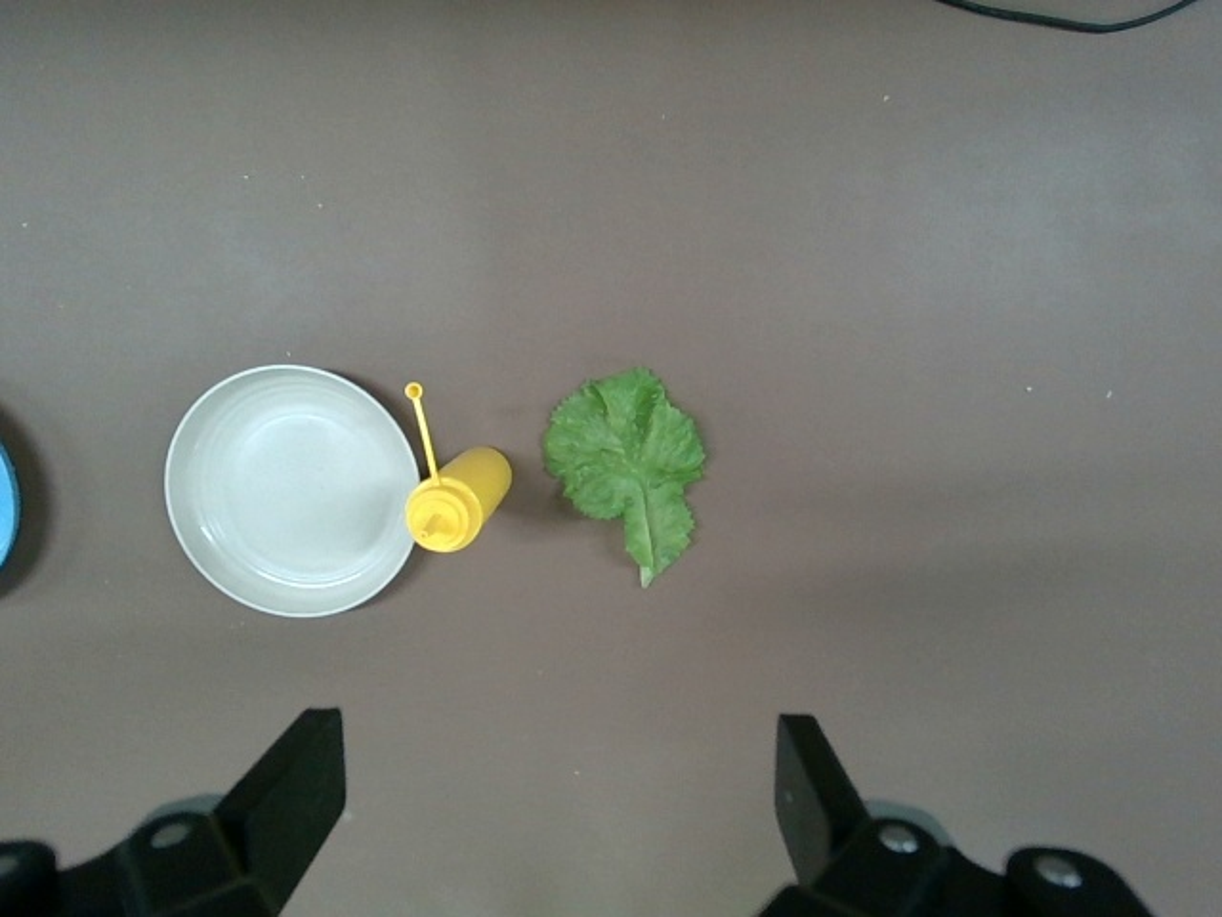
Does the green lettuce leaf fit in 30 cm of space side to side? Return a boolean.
True
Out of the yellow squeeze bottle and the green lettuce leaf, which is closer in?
The yellow squeeze bottle.
